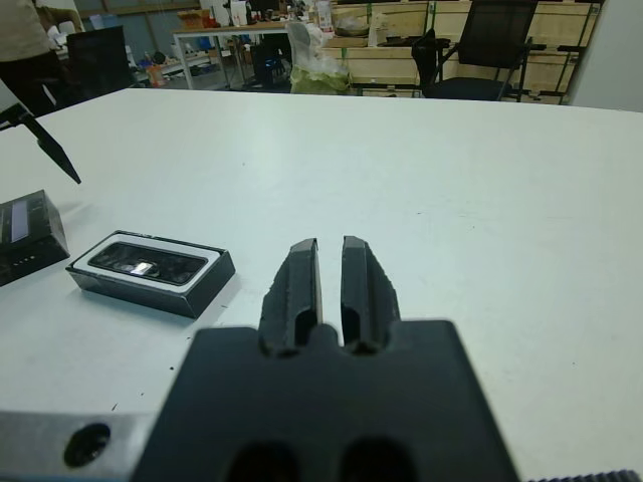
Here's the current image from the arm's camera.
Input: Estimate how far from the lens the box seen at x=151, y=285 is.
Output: I'd estimate 192 millimeters.
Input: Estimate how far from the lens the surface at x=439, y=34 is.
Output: I'd estimate 2164 millimeters.
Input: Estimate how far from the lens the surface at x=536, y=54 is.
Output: I'd estimate 1992 millimeters.
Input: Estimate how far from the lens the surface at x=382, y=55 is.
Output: I'd estimate 2173 millimeters.
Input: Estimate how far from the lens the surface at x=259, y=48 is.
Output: I'd estimate 3315 millimeters.
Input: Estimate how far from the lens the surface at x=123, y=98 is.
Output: I'd estimate 704 millimeters.
